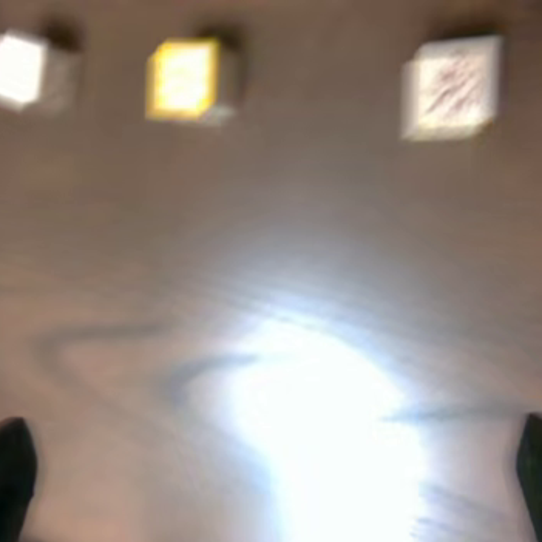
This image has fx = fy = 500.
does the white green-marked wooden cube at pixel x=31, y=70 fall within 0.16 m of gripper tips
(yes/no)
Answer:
No
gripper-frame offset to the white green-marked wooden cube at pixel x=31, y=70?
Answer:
0.123 m to the left, 0.061 m up, 0.207 m forward
